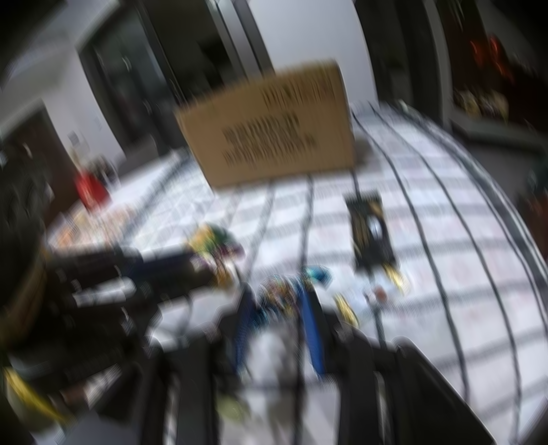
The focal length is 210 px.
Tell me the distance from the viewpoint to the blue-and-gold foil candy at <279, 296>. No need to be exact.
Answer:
119 millimetres
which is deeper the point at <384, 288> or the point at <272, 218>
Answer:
The point at <272, 218>
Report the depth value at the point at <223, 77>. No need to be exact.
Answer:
2802 millimetres
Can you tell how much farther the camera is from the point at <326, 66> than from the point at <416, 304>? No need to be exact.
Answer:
39 millimetres
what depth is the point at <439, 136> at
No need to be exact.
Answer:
281 millimetres
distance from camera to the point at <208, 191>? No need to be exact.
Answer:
364 millimetres
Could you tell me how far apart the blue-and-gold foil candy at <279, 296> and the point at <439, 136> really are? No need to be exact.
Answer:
415 millimetres
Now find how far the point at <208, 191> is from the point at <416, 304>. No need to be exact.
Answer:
355 millimetres
